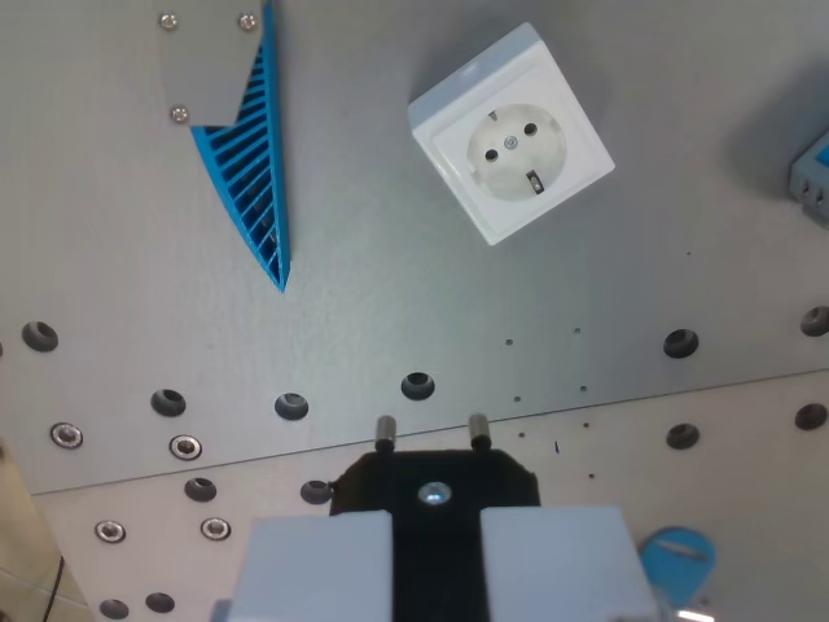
Find the white socket in the camera frame (x right, y up, z backward) and report its coordinates in inches.
[1.4, 3.2, -12.7]
quick one: x, y, z of the blue ribbed triangular bracket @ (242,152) from the camera in inches? axes x right, y up, z backward.
[-2.9, 2.9, -13.0]
